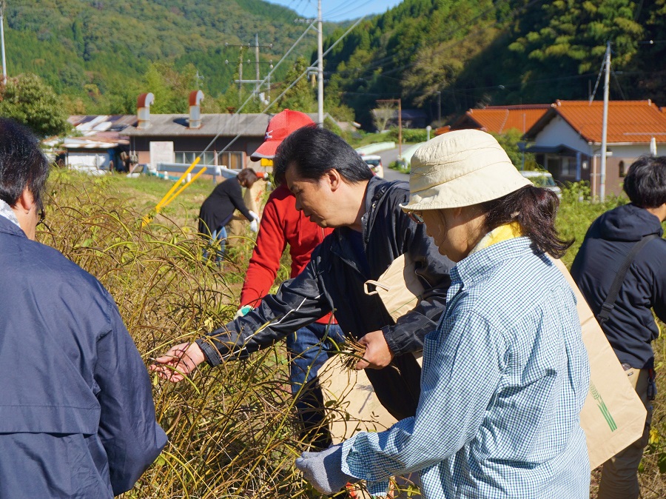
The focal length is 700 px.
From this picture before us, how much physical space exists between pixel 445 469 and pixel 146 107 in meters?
36.5

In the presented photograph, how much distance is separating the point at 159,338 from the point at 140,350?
0.10 meters

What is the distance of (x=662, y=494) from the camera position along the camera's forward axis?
3.14 meters

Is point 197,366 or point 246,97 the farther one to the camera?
point 246,97

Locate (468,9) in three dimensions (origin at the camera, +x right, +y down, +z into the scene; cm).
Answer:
(1372, -2440, 7088)

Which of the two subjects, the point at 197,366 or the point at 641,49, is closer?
the point at 197,366

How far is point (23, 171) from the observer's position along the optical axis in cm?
133

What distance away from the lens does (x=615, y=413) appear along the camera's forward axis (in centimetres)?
193

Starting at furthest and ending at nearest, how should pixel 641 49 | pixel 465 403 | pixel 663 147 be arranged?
pixel 641 49
pixel 663 147
pixel 465 403

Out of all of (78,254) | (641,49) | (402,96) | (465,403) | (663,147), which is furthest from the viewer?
(402,96)

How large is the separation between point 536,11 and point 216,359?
54.6m

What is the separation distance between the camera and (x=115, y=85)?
199 ft

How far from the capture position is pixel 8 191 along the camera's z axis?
1307mm

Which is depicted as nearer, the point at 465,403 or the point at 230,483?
the point at 465,403

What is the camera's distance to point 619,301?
2.61 meters

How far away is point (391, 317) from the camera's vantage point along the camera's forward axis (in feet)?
6.53

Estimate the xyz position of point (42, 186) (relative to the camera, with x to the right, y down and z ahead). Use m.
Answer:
(-0.59, -0.13, 1.42)

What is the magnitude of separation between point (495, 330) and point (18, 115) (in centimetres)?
2506

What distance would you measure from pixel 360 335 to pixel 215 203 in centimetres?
482

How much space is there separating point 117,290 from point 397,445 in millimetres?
1257

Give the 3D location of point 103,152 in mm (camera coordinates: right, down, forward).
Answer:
(-12180, -5119, 36969)

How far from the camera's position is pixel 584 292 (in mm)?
2674

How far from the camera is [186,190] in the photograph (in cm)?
1738
